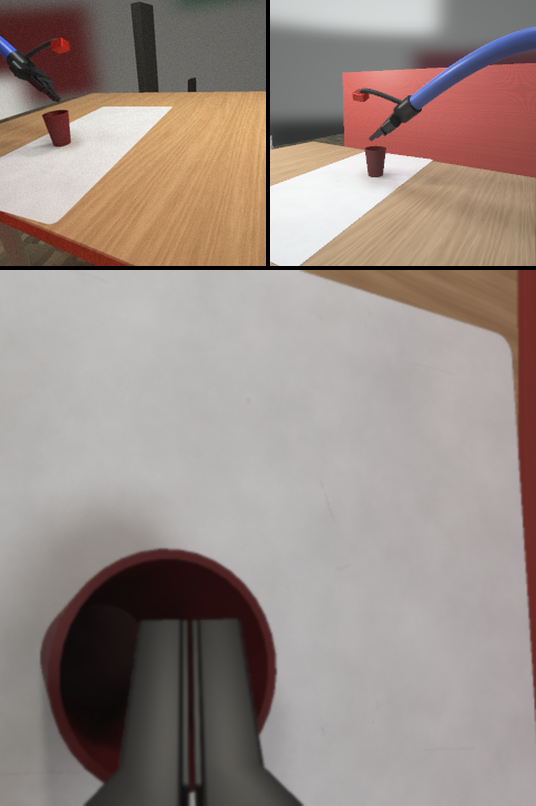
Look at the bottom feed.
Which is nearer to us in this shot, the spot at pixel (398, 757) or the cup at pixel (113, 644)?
Pretty sure it's the cup at pixel (113, 644).
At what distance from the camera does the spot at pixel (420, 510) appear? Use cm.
About 34.1 cm.
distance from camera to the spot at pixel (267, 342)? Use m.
Looks like 0.304 m.
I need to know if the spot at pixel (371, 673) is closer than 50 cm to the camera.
yes
